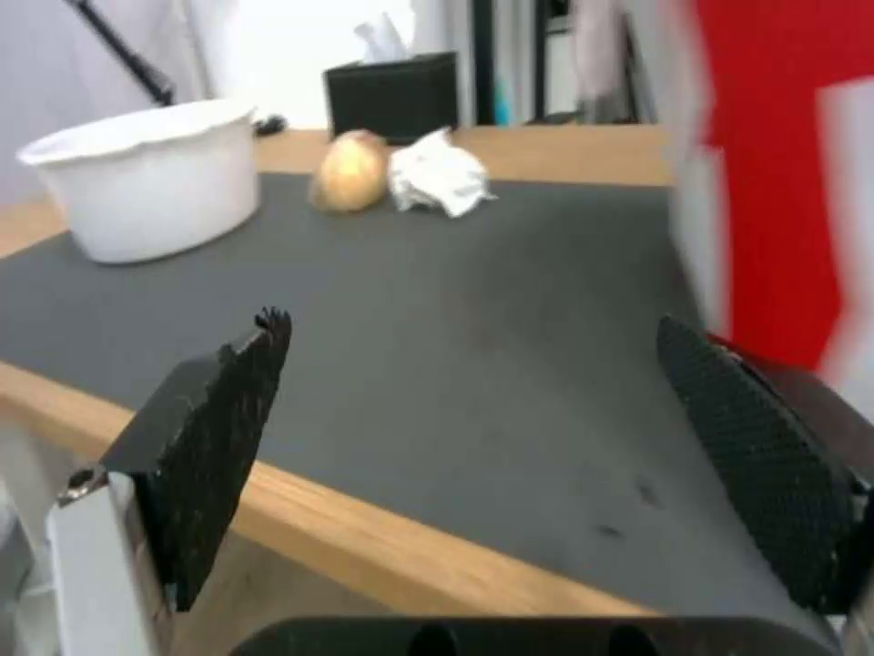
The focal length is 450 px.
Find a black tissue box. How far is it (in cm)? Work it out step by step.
Location: (401, 101)
Opposite edges: (331, 110), (456, 94)
Size in pixels = √((456 − 331)² + (110 − 94)²) = 126 px
Physical size ≈ 21.5 cm
Distance from the camera = focal length × physical size ÷ size in pixels = 450 × 21.5 ÷ 126 = 76.8 cm
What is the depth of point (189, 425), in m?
0.08
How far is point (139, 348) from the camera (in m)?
0.35
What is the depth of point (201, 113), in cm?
58.7
